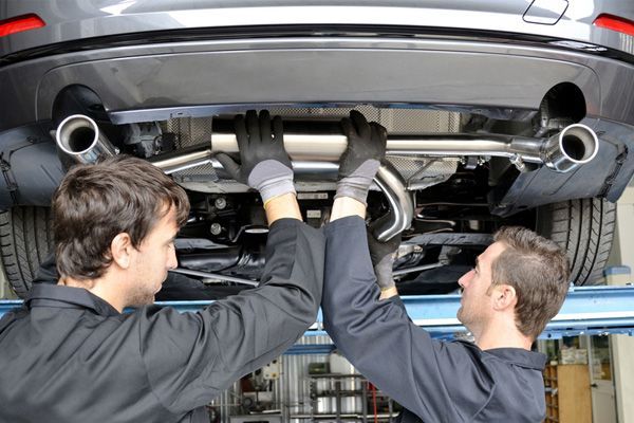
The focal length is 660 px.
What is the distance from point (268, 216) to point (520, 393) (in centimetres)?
61

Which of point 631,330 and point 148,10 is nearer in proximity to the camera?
point 148,10

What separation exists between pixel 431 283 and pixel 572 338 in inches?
213

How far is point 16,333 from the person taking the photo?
1.09 metres

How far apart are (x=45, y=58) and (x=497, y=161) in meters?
1.14

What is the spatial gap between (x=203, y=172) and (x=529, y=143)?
0.79 m

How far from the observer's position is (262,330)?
114 centimetres

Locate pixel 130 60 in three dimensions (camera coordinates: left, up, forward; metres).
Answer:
(0.36, 0.29, 1.28)

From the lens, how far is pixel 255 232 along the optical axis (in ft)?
7.14

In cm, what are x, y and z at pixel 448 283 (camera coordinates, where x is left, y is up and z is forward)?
(-54, -30, 271)

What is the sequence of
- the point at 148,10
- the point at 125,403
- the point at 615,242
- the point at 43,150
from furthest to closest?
1. the point at 615,242
2. the point at 43,150
3. the point at 148,10
4. the point at 125,403

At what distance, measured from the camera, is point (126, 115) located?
1321mm

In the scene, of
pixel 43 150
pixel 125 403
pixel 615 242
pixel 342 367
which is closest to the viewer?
pixel 125 403

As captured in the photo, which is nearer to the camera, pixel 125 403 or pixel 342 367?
pixel 125 403

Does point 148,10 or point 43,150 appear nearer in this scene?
point 148,10

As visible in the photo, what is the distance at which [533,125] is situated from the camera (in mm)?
1508

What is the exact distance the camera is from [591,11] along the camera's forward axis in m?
1.32

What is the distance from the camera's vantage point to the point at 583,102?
138 centimetres

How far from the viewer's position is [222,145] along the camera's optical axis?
4.55ft

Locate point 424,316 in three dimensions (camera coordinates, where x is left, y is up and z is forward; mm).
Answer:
(-339, -332, 2094)

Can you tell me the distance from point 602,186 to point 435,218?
1.98 ft

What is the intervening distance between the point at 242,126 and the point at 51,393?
25.2 inches

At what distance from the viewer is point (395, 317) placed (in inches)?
52.0
